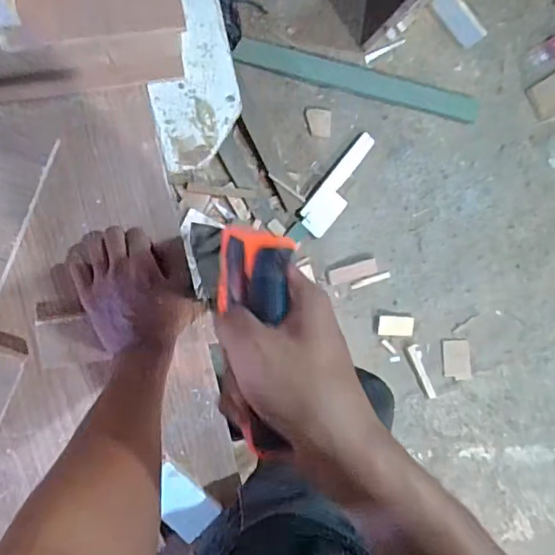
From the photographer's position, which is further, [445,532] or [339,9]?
[339,9]

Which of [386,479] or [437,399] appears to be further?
[437,399]

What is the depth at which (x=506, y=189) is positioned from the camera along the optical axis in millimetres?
1347

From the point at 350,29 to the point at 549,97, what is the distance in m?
0.55

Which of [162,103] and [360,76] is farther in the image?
[360,76]

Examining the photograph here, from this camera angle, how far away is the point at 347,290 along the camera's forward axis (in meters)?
1.33

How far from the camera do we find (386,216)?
132.2cm

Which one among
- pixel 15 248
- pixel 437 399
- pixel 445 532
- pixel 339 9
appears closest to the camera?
pixel 445 532

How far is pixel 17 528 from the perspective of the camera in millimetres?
245

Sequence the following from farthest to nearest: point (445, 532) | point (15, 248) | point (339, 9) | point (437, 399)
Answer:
point (437, 399), point (339, 9), point (15, 248), point (445, 532)

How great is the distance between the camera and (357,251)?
4.316 ft

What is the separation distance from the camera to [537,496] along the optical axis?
4.755 feet

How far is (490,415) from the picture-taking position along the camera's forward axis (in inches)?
55.19

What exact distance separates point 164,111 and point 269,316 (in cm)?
31.3

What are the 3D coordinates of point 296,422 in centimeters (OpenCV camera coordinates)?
(0.9, 6.8, 24.3)

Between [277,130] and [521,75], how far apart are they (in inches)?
25.50

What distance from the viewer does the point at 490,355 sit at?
1.39m

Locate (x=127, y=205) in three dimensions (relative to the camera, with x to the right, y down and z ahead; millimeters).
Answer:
(-149, -71, 510)

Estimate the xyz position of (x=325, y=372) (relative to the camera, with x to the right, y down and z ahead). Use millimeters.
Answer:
(24, 47, 254)

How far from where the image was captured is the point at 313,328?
271 millimetres

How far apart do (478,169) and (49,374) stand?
3.879 feet

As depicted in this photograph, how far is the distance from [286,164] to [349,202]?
18.4 cm

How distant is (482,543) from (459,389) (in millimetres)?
1213
